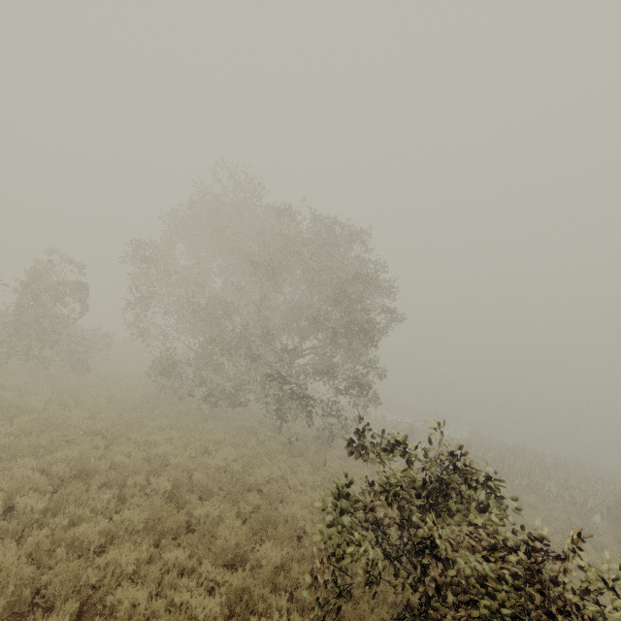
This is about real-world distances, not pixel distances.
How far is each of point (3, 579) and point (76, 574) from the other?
0.89 meters

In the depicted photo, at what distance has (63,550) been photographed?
210 inches

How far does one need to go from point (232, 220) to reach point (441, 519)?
57.3 ft

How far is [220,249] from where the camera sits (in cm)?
1930

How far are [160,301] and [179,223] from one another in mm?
5921

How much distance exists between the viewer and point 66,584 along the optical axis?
454cm

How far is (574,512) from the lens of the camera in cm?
1546

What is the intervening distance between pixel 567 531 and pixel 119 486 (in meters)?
16.1

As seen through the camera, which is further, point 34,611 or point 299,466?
point 299,466

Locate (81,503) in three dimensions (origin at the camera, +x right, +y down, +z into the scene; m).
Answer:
(-5.11, 4.31, 6.94)

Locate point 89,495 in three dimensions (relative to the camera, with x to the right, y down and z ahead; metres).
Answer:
(-4.73, 3.96, 6.66)

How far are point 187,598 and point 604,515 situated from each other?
21977 mm

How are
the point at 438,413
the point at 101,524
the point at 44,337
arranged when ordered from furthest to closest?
1. the point at 438,413
2. the point at 44,337
3. the point at 101,524

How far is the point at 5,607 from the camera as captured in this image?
167 inches

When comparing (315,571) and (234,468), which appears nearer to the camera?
(315,571)

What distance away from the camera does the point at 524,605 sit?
398 cm

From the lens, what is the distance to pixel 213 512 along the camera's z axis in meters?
7.15

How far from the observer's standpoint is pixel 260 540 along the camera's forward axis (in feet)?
22.7

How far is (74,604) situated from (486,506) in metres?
6.37

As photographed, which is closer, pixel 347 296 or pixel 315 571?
pixel 315 571

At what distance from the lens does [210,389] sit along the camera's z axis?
16.4m

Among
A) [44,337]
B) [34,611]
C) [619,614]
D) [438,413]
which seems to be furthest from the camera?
[438,413]

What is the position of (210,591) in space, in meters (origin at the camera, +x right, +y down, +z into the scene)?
(-1.81, 5.06, 5.60)
